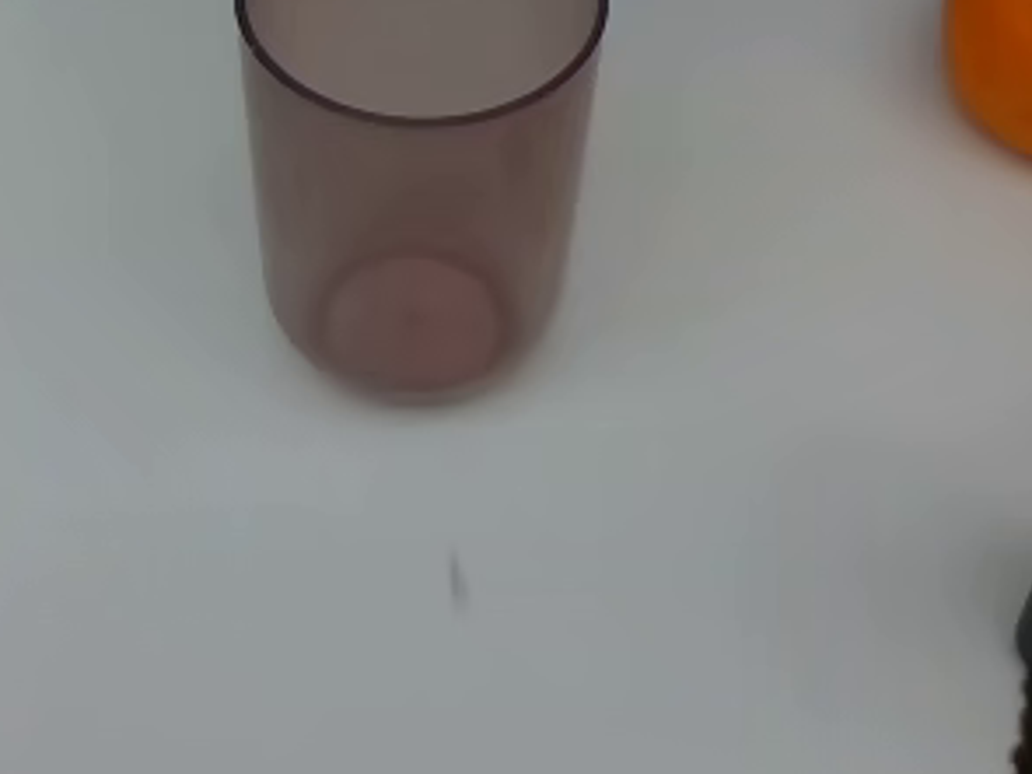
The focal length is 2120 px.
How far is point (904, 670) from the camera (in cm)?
41.3
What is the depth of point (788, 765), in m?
0.401
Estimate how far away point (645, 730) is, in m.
0.407
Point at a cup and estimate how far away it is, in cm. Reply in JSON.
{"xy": [421, 8], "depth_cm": 42.8}
